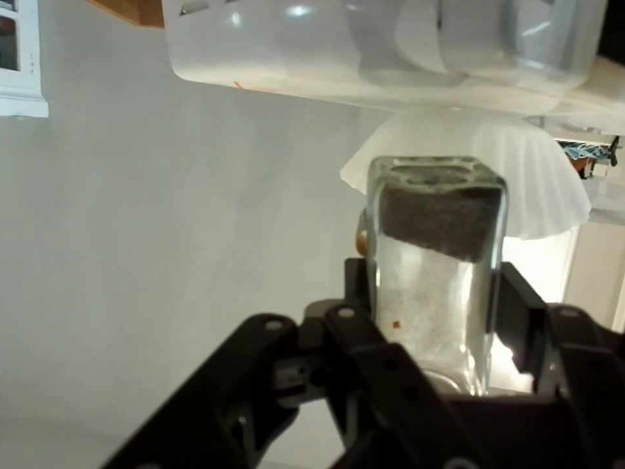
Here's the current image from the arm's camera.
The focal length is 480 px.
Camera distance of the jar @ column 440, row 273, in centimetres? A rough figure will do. Somewhere near 14 cm.
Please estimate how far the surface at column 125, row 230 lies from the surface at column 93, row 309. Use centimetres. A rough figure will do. Roughly 41 cm.
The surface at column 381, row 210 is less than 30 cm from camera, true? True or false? true
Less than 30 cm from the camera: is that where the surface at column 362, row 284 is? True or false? true
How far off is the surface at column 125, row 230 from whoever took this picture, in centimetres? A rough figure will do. 203 cm.
